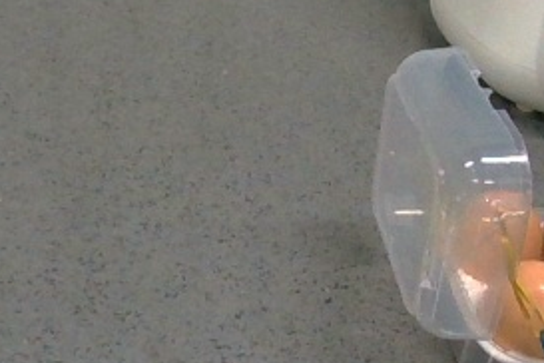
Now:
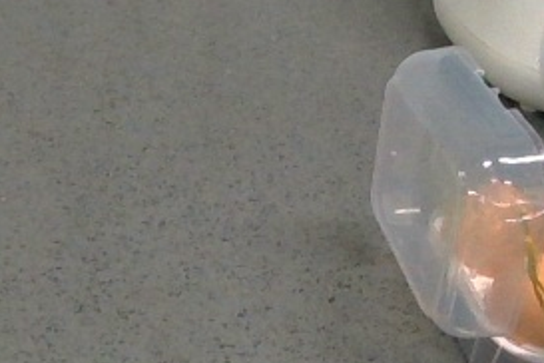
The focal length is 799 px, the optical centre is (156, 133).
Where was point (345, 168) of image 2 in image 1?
[342, 169]
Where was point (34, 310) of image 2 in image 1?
[30, 311]
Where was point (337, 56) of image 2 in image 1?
[334, 57]
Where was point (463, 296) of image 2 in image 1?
[452, 297]
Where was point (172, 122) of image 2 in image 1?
[168, 123]
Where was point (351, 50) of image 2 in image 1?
[348, 51]
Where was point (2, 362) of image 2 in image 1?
out of view
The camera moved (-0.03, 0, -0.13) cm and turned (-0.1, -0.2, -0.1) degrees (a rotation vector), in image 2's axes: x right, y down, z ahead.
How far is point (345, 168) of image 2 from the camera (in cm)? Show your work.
Same point in image 1: (342, 169)
Lens distortion: small
Corrected for the turn = (342, 169) rotated by (0.1, 0.2, 0.1) degrees = (345, 168)
Shift in x = 345 - 345 = 0 px, too small to triangulate
Depth by eye: about 49.3 cm
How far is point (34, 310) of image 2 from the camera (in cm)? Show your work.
Same point in image 1: (30, 311)
Lens distortion: small
Corrected for the turn = (30, 311) rotated by (0.1, 0.2, 0.1) degrees = (33, 309)
Shift in x = 33 - 34 = -1 px, too small to triangulate
Depth by eye: about 37.9 cm
